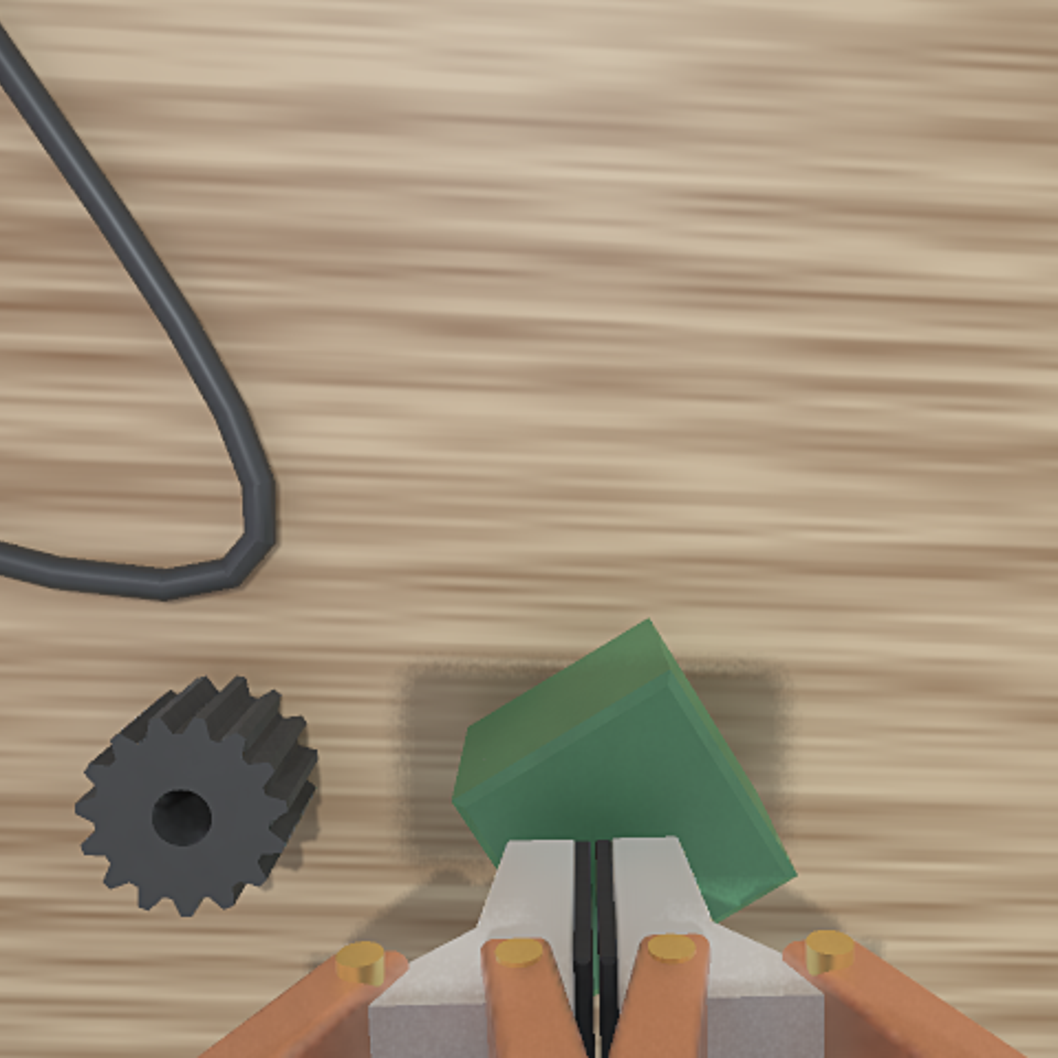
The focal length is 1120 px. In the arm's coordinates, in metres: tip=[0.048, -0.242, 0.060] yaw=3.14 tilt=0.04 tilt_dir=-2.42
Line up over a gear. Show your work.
Gear: pixel (210, 765)
Going straight down, the gripper lands at: (592, 878)
Gap right in the image: about -0.051 m
Gap up in the image: about 0.013 m
Image right, in the arm's axes = (cos(yaw), sin(yaw)) = (cos(3.14), sin(3.14)) = (-1.000, 0.002)
Image up, in the arm's axes = (-sin(yaw), cos(yaw)) = (-0.002, -1.000)
Move = gap right * image right + gap up * image up = -0.051 * (-1.000, 0.002) + 0.013 * (-0.002, -1.000) = (0.051, -0.013) m
New position = tip + move = (0.048, -0.242) + (0.051, -0.013) = (0.099, -0.255) m
Distance to move = sqrt(0.051^2 + (-0.013)^2) = 0.053 m
Lined up already (within 0.02 m)? 0.053 >= 0.02, so no
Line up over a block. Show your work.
Block: pixel (620, 774)
Going straight down, the gripper lands at: (592, 878)
Gap right in the image: about 0.004 m
Gap up in the image: about 0.014 m
Image right, in the arm's axes = (cos(yaw), sin(yaw)) = (cos(3.14), sin(3.14)) = (-1.000, 0.002)
Image up, in the arm's axes = (-sin(yaw), cos(yaw)) = (-0.002, -1.000)
Move = gap right * image right + gap up * image up = 0.004 * (-1.000, 0.002) + 0.014 * (-0.002, -1.000) = (-0.004, -0.014) m
New position = tip + move = (0.048, -0.242) + (-0.004, -0.014) = (0.044, -0.256) m
Distance to move = sqrt((-0.004)^2 + (-0.014)^2) = 0.015 m
Lined up already (within 0.02 m)? 0.015 < 0.02, so yes
